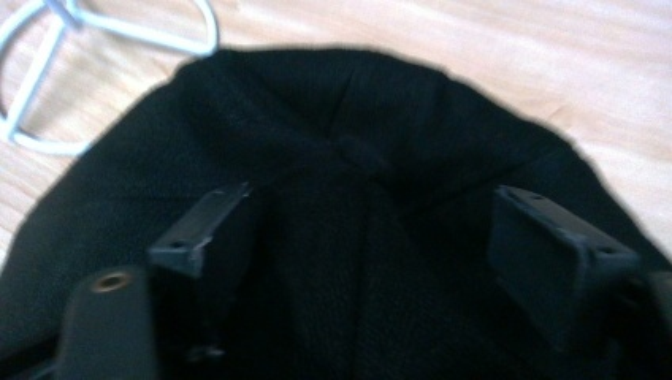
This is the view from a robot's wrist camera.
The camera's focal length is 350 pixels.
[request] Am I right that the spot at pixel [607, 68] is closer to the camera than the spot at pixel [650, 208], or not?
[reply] No.
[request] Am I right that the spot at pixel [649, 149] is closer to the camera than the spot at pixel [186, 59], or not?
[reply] Yes.
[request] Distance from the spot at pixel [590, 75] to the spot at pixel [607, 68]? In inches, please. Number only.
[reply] 0.5
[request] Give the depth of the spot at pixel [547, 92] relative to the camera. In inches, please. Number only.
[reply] 7.6
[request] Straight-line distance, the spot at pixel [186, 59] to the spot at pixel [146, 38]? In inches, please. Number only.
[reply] 1.3
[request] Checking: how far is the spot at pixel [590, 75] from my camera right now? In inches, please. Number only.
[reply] 7.7
